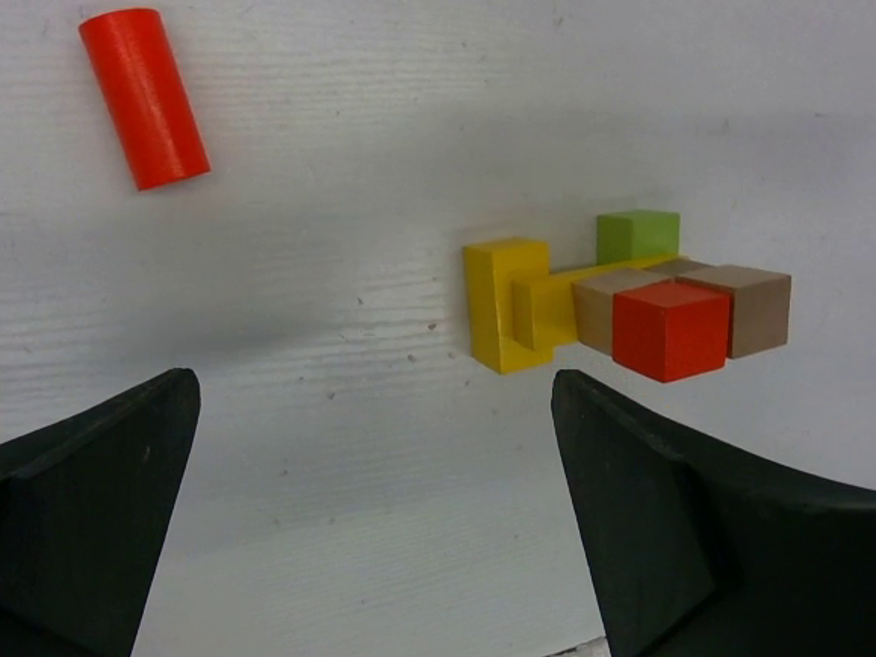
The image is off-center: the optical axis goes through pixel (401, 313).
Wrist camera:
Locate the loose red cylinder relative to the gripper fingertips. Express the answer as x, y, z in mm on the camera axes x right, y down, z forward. -70, -90, 29
